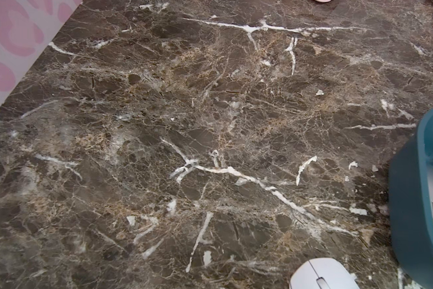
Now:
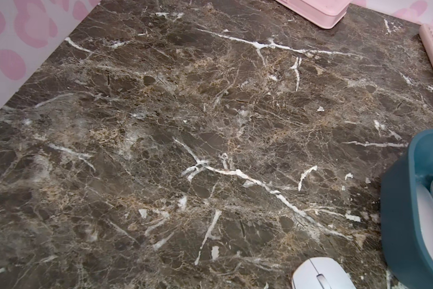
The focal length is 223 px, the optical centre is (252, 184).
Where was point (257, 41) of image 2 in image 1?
[248, 24]
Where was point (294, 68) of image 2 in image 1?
[289, 50]
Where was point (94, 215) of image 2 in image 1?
[82, 226]
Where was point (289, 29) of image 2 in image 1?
[282, 7]
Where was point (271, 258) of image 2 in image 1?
[268, 261]
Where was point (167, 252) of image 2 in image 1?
[157, 259]
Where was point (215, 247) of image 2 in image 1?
[207, 252]
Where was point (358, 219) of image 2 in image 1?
[365, 213]
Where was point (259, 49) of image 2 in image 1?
[250, 33]
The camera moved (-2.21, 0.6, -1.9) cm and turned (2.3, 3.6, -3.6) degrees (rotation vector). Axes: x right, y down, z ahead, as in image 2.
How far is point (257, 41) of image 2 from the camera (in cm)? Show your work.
Same point in image 1: (248, 24)
Lens distortion: small, but non-square pixels can throw off triangulation
Depth by eye ≈ 35.8 cm
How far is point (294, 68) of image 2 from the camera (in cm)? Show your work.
Same point in image 1: (289, 50)
Lens distortion: small, but non-square pixels can throw off triangulation
Depth by eye ≈ 34.3 cm
